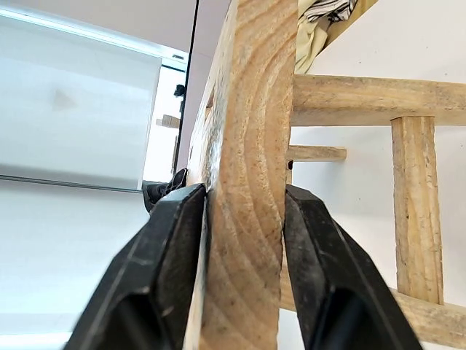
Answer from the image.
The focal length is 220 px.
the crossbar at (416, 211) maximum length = 3.6 inches.
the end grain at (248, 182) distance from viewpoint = 3.2 inches.
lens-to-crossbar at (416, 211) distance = 4.3 inches.
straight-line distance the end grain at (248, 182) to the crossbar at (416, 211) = 3.6 inches.
